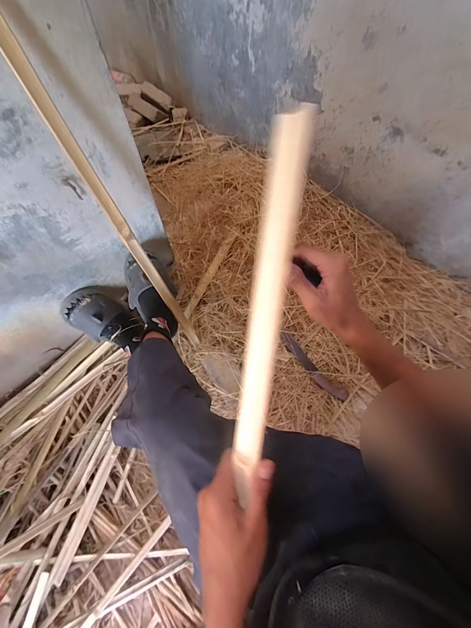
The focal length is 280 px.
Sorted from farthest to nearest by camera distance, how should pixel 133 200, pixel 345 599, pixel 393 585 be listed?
pixel 133 200 > pixel 345 599 > pixel 393 585

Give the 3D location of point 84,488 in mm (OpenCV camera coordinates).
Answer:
(-433, 500, 789)

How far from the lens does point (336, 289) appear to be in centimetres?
33.7

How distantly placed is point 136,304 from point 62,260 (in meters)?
0.233

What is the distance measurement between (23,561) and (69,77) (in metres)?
1.090

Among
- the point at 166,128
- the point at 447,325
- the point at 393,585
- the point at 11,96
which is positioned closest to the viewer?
the point at 393,585

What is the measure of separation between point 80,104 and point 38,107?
5.26 inches

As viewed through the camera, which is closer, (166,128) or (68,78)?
(68,78)

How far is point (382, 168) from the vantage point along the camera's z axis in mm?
976

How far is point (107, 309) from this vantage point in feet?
2.763

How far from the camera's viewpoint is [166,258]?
3.334 feet

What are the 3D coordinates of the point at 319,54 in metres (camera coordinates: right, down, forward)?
(0.262, -0.810, 0.860)

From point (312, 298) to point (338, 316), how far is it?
4.6 cm

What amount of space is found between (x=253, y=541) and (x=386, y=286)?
992mm

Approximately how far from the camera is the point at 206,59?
45.22 inches

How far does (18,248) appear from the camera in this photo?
0.600 metres

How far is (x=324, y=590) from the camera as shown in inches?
9.94

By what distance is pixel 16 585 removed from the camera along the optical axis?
68.0 centimetres

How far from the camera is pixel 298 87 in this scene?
3.180 ft

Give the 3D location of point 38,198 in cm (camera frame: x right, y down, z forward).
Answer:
(-40.6, -23.9, 57.0)

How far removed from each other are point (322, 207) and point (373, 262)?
314 mm

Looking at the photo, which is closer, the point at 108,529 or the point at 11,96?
the point at 11,96
